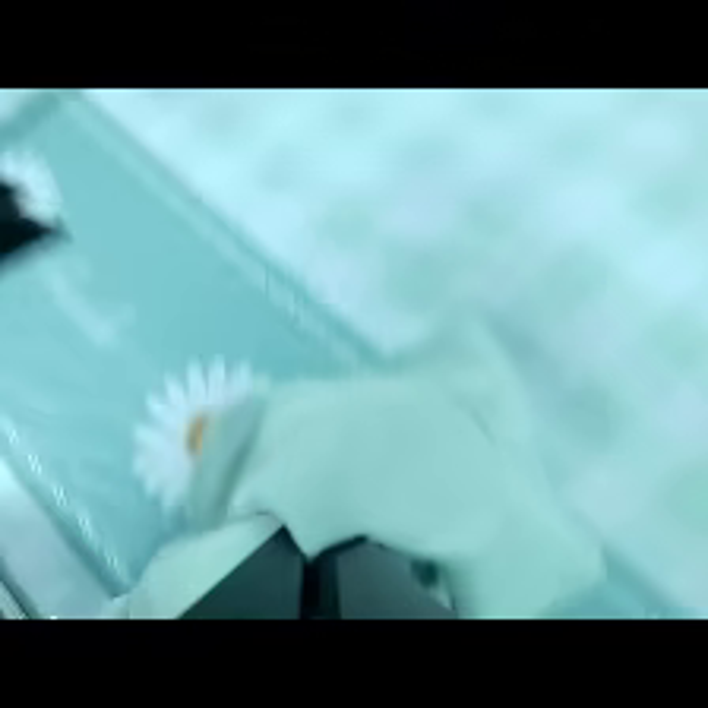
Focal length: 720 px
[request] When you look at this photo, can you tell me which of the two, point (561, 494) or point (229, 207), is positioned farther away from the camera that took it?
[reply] Point (229, 207)
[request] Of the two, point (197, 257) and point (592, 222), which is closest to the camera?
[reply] Point (592, 222)
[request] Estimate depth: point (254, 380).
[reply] ~0.537 meters
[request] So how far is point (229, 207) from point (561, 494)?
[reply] ~0.344 meters
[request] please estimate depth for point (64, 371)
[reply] ~0.589 meters
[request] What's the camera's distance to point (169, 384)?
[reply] ~0.557 meters
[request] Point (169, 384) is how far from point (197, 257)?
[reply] ~0.106 meters
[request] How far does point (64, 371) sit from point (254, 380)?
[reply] ~0.167 meters
